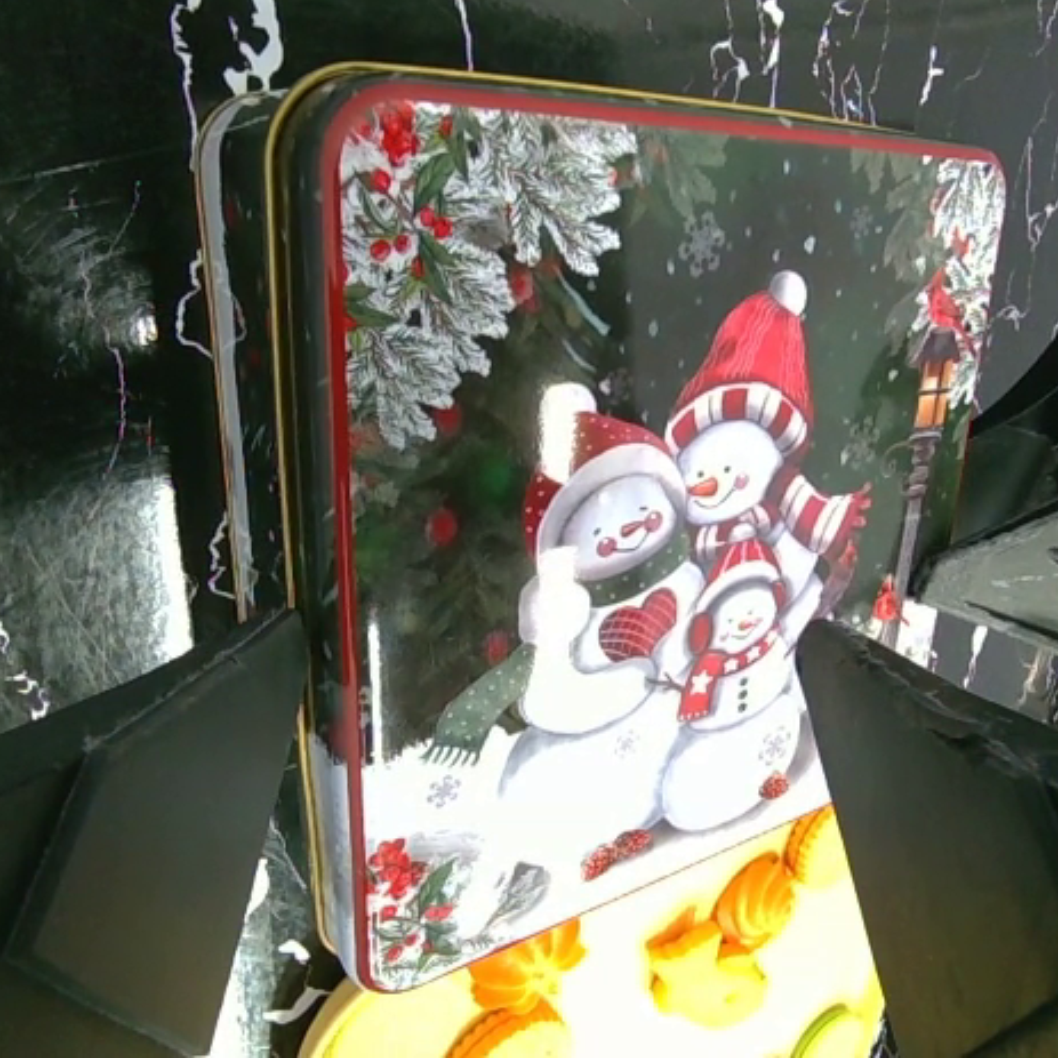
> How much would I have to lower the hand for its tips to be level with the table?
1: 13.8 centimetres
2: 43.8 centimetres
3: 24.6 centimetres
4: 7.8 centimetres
4
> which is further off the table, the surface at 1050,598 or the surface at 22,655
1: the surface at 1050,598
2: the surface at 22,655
1
